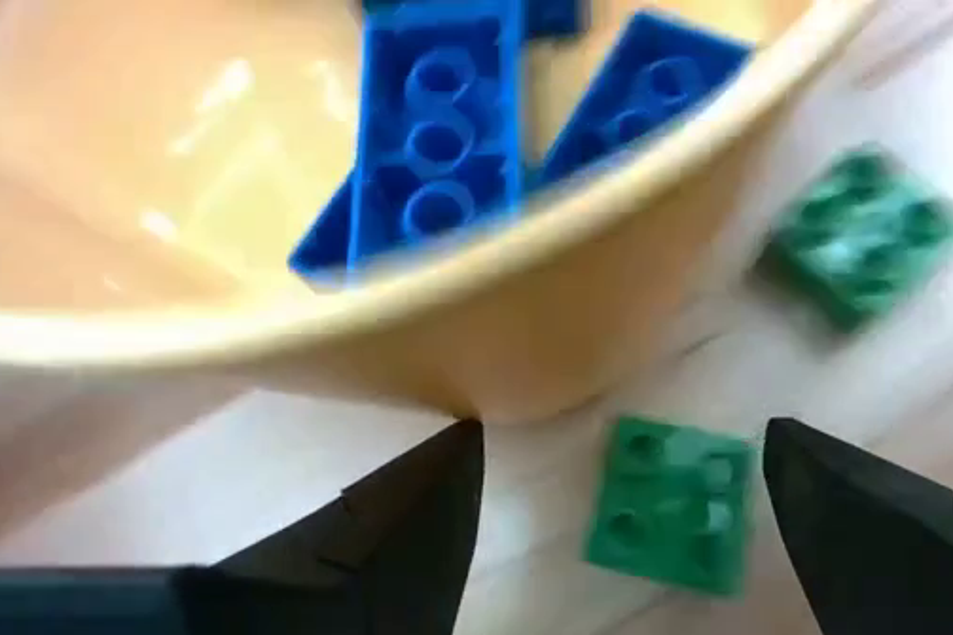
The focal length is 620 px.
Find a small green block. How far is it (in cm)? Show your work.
Position in the image: (669, 527)
Endpoints: (660, 580), (694, 428)
Apparent size = √((694 - 660)² + (580 - 428)²) = 156 px
Actual size ≈ 3.1 cm
Depth = focal length · actual size / apparent size = 620 · 3.1 / 156 = 12.3 cm
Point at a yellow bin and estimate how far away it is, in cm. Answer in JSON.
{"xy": [156, 114], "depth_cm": 18.6}
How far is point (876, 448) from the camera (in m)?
0.141
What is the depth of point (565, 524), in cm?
14.3
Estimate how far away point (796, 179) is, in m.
0.162
